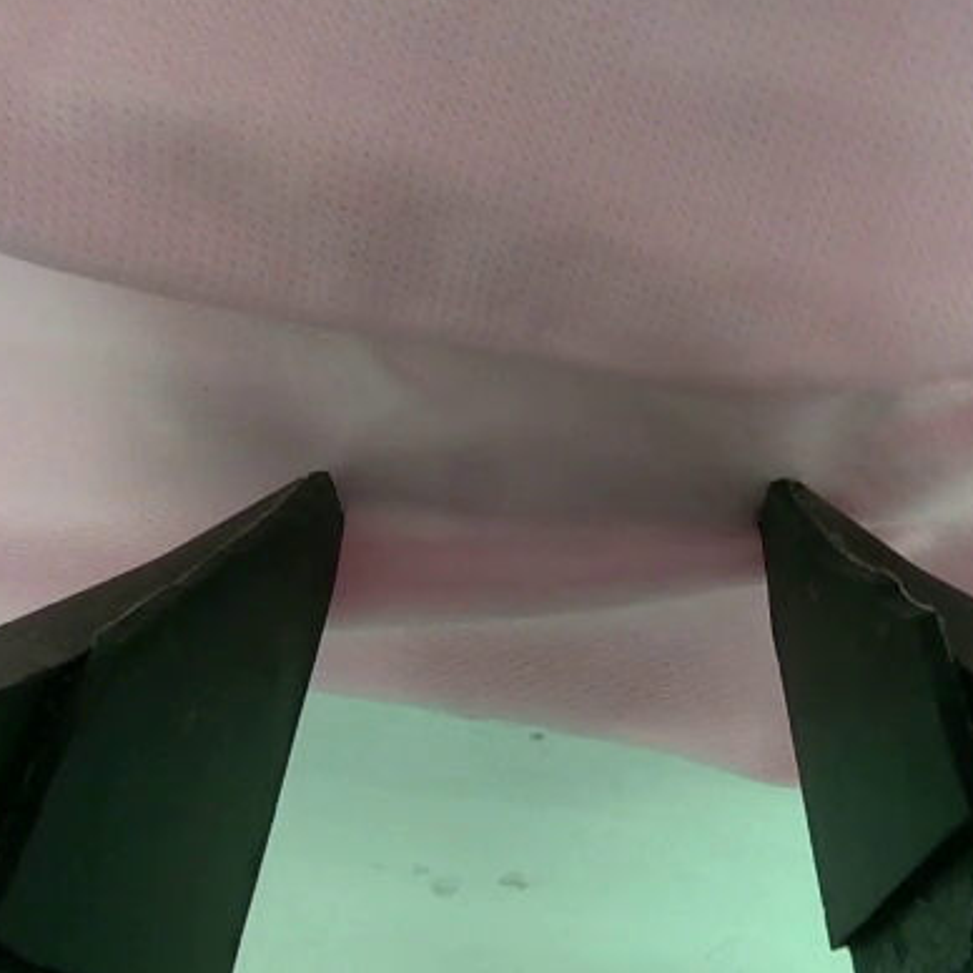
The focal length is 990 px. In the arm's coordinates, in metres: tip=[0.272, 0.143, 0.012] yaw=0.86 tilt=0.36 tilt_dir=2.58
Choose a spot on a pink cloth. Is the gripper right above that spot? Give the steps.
Pink cloth: pixel (565, 166)
Spot straight below the gripper: (548, 504)
Gap right in the picture ≈ 0.003 m
Gap up in the picture ≈ 0.054 m
Picture right, in the arm's axes = (cos(yaw), sin(yaw)) = (cos(0.86), sin(0.86)) = (0.652, 0.758)
Picture up, in the arm's axes = (-sin(yaw), cos(yaw)) = (-0.758, 0.652)
Move = gap right · picture right + gap up · picture up = 0.003 · (0.652, 0.758) + 0.054 · (-0.758, 0.652) = (-0.039, 0.037) m
New position = tip + move = (0.272, 0.143) + (-0.039, 0.037) = (0.233, 0.180) m
Distance to move = √((-0.039)² + 0.037²) = 0.054 m
Lined up (within 0.02 m)? 0.054 ≥ 0.02, so no
